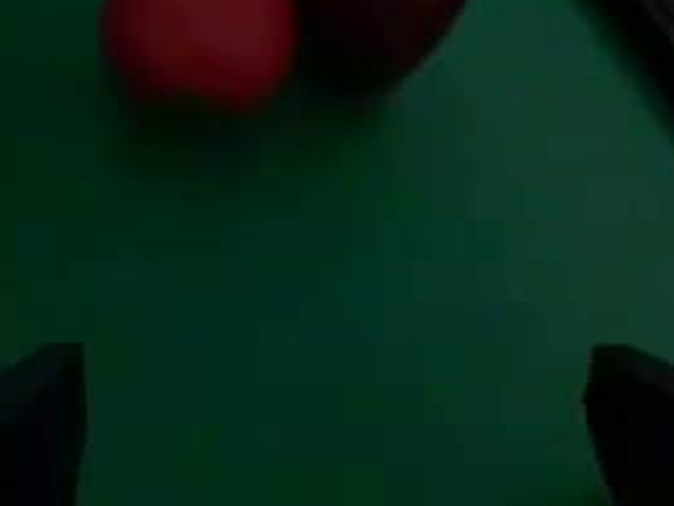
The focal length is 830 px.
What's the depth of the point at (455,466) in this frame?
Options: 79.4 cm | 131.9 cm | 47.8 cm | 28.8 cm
28.8 cm
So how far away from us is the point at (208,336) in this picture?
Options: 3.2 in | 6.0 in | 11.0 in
11.0 in
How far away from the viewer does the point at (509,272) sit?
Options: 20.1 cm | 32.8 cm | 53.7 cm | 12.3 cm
32.8 cm
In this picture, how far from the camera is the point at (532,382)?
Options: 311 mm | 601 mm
311 mm
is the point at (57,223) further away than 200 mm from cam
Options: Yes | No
Yes
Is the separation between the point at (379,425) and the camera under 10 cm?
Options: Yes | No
No
